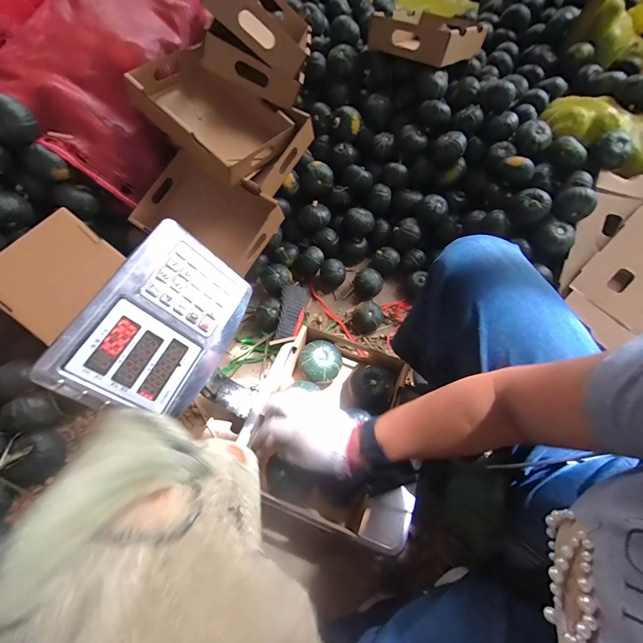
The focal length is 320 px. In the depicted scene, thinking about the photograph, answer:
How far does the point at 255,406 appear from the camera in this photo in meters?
0.656

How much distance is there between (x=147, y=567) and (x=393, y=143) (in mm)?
950

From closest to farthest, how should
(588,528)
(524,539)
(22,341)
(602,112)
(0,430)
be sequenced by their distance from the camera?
(588,528) < (524,539) < (0,430) < (22,341) < (602,112)

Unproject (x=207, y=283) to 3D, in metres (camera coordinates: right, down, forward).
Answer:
(-0.162, -0.054, 0.454)

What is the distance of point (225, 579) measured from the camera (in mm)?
184

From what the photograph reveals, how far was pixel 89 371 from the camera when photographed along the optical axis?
1.159ft

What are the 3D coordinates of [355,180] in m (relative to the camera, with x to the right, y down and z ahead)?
(0.090, -0.371, 0.841)

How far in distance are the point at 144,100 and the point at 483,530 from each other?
1.020 metres

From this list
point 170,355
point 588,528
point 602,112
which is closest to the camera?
point 588,528

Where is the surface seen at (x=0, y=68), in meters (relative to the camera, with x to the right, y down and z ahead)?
(-0.760, -0.598, 0.758)

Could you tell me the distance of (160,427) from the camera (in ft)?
0.701

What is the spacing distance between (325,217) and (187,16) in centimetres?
59.8

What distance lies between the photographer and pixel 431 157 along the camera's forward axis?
82.8 centimetres

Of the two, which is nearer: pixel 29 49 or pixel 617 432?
pixel 617 432

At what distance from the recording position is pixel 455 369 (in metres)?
0.450

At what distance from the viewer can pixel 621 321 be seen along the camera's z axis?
26.67 inches

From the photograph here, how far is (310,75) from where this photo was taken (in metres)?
0.852

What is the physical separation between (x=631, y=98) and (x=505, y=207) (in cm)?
51.3

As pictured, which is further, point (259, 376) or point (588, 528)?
point (259, 376)

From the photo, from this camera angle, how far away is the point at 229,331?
0.470 meters

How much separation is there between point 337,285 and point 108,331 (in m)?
0.568

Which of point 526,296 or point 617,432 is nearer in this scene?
point 617,432

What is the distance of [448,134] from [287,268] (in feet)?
1.699
